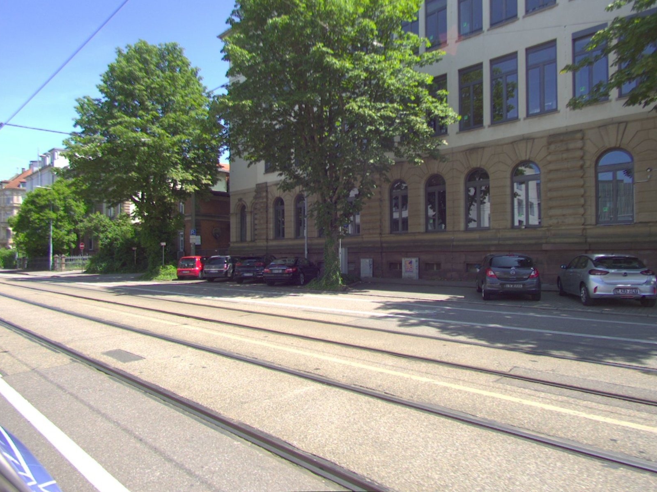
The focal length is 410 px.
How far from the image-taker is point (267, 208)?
2976 centimetres

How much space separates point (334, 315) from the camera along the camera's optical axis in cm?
1092

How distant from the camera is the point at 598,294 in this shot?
10.9 m

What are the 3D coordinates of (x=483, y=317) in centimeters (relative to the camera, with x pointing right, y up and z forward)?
(398, -178, 1042)

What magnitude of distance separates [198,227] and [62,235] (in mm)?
17956

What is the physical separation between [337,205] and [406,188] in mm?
7954

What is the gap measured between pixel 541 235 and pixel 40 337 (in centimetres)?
1760

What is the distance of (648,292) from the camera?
10.4 m

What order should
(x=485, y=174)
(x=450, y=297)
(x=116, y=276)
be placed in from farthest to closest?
(x=116, y=276)
(x=485, y=174)
(x=450, y=297)

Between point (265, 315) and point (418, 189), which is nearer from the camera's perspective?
point (265, 315)

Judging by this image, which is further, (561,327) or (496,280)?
(496,280)

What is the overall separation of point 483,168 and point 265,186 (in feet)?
52.9

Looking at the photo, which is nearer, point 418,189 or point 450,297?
point 450,297

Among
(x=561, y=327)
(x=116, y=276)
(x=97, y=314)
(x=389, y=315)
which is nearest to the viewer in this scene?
(x=561, y=327)

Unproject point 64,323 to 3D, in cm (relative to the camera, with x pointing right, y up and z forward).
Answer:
(-640, -183, 1012)

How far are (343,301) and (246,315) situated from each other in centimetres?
444

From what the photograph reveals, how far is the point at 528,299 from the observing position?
12.6 meters

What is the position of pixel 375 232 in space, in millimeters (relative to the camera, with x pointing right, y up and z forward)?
(2663, 723, 23092)

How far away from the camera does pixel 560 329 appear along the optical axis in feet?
28.0

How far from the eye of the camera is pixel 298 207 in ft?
94.1

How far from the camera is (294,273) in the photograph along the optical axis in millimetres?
19239

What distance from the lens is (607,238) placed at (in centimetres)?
1576

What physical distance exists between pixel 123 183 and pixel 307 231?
11209mm
